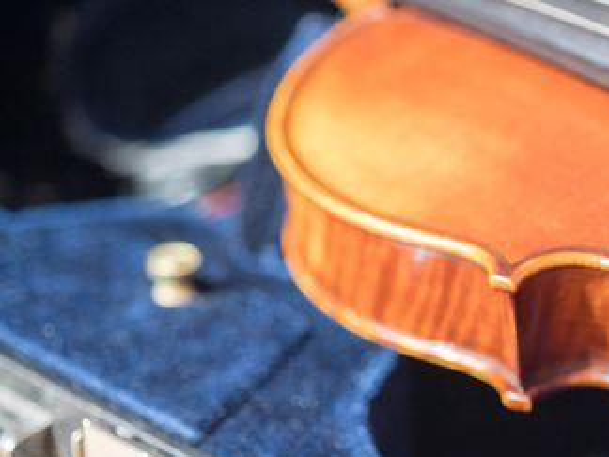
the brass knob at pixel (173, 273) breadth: 1.6 cm.
